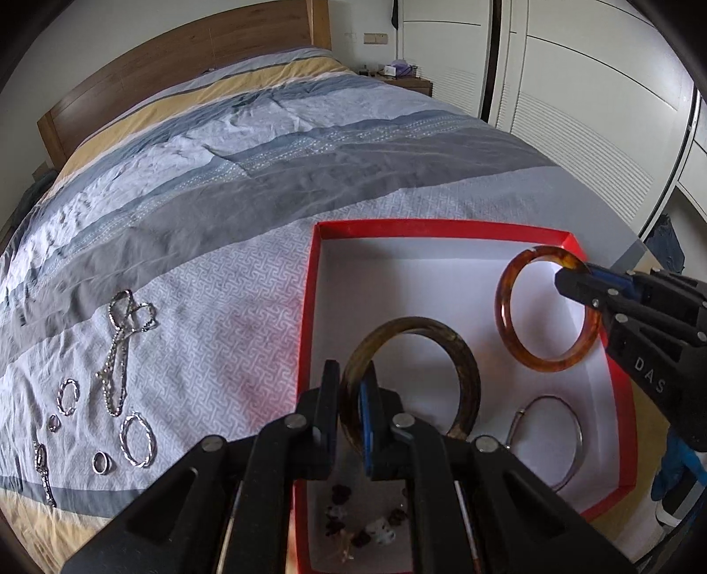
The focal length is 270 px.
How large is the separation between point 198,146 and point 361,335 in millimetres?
518

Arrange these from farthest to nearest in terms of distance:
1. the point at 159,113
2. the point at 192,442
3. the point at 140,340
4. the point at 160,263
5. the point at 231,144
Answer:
the point at 159,113 → the point at 231,144 → the point at 160,263 → the point at 140,340 → the point at 192,442

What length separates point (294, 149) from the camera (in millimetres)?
341

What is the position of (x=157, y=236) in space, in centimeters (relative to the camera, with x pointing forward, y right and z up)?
(25.0, -22.3, 7.1)

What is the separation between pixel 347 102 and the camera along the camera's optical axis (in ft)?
1.700

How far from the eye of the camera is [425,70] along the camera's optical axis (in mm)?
1161

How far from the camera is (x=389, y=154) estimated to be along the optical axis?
30.9 centimetres

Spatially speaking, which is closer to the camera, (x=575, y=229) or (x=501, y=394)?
(x=501, y=394)

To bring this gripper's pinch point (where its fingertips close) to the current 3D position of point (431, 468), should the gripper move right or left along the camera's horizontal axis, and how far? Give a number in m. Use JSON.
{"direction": "right", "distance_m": 0.022}

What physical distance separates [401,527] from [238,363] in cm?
13.9

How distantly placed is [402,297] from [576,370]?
0.487ft

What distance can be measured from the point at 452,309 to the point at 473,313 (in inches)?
0.61

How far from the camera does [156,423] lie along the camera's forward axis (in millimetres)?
136

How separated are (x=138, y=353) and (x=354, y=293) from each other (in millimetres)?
181

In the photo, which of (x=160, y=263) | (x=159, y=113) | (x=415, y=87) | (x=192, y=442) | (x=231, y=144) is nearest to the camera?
(x=192, y=442)

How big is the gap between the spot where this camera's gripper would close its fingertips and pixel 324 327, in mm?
40

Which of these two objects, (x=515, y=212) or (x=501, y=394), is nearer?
(x=501, y=394)

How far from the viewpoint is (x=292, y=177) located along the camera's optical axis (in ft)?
0.937

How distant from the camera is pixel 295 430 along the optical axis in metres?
0.074

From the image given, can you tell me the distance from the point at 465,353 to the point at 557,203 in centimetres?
28.0

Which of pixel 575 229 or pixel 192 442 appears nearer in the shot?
pixel 192 442

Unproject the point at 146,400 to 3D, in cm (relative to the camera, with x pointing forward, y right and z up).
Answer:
(14.5, -14.7, -7.4)

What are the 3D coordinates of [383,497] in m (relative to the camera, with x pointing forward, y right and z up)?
(0.115, 0.018, -0.107)

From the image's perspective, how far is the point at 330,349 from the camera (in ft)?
0.529

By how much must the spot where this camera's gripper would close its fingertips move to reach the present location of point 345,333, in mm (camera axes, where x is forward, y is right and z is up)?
(37, -2, 13)

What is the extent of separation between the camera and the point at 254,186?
0.924 ft

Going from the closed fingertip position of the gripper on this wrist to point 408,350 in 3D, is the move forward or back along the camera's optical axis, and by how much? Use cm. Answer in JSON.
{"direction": "forward", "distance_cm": 3.1}
